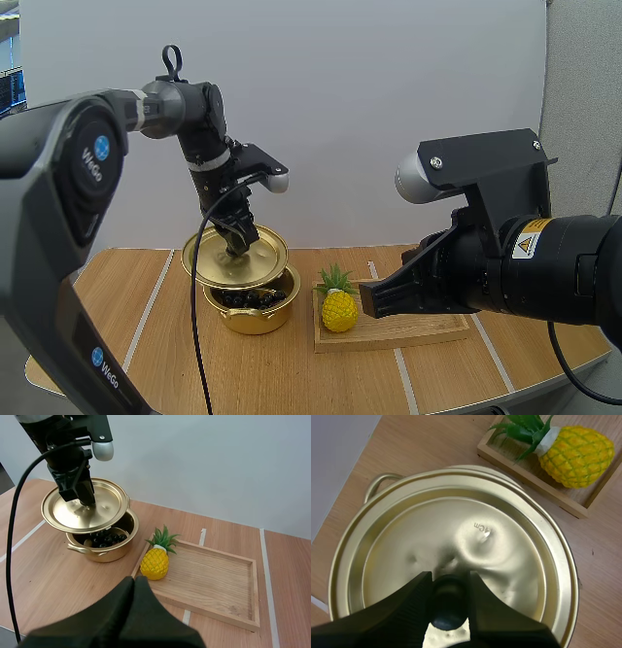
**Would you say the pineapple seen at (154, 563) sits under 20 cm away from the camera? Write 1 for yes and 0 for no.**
0

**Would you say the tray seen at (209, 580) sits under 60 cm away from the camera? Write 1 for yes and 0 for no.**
1

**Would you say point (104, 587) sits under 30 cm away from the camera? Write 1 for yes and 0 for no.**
0

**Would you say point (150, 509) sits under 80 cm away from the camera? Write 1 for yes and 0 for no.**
1

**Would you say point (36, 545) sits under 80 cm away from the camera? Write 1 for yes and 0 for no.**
1

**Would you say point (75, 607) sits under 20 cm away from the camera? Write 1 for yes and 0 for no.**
0

